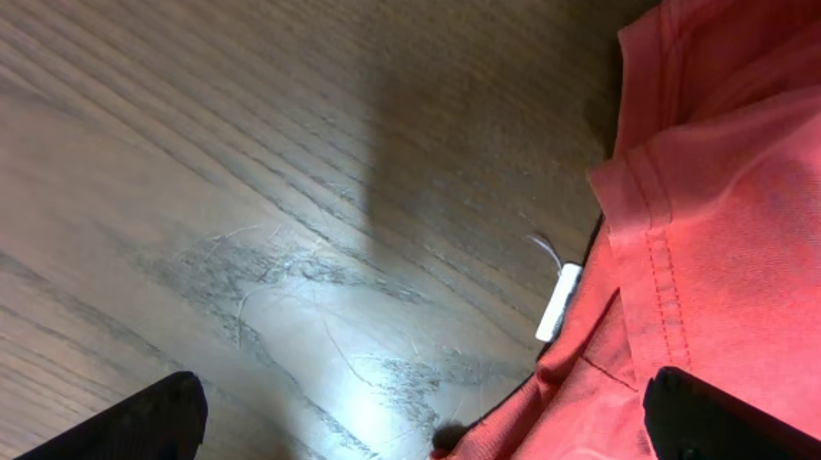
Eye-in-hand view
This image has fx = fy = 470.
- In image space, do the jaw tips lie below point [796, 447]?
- no
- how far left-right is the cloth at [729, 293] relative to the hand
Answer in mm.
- 97 millimeters to the right
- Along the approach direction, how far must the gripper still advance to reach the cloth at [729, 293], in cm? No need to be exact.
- 5 centimeters
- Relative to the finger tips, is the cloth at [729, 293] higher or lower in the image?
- higher
